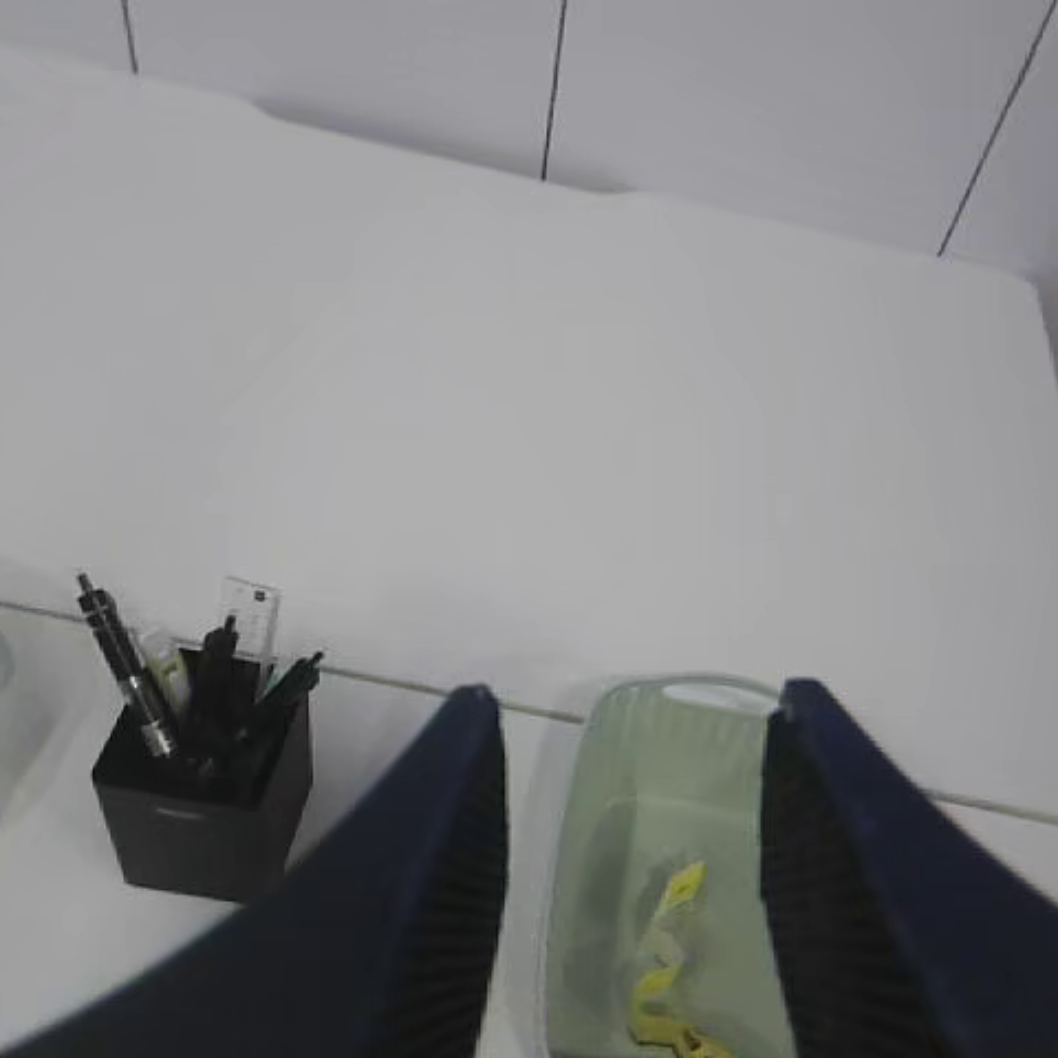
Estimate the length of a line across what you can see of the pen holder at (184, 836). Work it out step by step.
True span: about 9.7 cm
Edge pixels: (105, 813), (304, 796)
Span in pixels = sqrt((304 - 105)^2 + (813 - 796)^2) = 200 px
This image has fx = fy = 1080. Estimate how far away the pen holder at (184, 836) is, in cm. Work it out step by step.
Depth = focal length * true span / span in pixels = 1080 * 9.7 / 200 = 52.4 cm
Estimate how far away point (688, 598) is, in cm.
72.6
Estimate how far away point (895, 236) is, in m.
1.041
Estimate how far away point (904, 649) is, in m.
0.726
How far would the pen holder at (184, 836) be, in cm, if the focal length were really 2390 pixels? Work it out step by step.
Depth = focal length * true span / span in pixels = 2390 * 9.7 / 200 = 115.9 cm
